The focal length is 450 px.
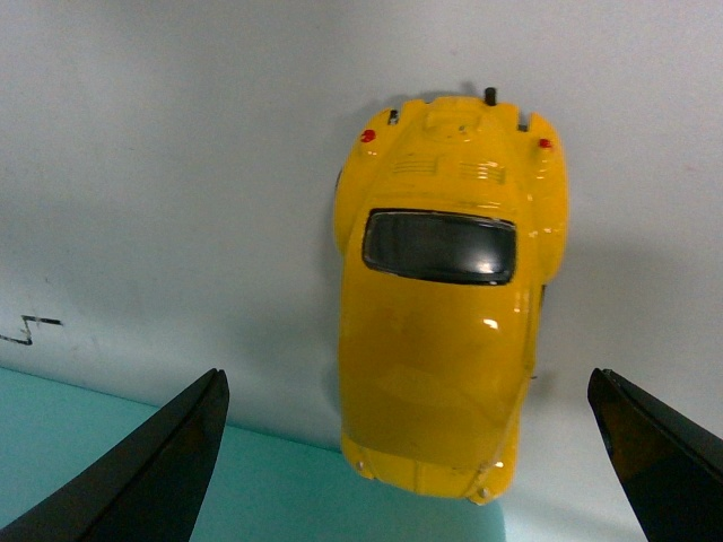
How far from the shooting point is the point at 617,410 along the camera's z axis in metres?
0.088

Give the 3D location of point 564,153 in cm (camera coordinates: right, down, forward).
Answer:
(4.0, -2.5, 8.9)

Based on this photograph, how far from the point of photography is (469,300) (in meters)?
0.076

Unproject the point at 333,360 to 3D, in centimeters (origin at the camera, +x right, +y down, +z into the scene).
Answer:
(-0.8, 2.5, 13.3)

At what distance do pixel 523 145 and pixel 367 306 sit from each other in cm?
4.1

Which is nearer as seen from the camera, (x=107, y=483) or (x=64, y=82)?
(x=107, y=483)

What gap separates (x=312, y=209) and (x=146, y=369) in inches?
3.75

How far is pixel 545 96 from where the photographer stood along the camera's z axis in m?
0.086

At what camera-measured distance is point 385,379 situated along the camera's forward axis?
0.084 m

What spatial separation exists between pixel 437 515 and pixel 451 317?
0.081 meters

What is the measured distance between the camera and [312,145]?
105 millimetres

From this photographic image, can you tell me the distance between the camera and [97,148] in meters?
0.123

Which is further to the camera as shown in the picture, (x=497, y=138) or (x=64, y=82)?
(x=64, y=82)

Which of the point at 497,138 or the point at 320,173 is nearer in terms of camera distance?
the point at 497,138

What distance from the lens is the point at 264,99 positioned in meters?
0.103

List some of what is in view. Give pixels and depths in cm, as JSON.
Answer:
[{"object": "table", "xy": [171, 171], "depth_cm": 11.9}]

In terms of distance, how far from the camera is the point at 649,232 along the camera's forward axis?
93 millimetres

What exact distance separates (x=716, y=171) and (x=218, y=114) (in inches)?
4.20
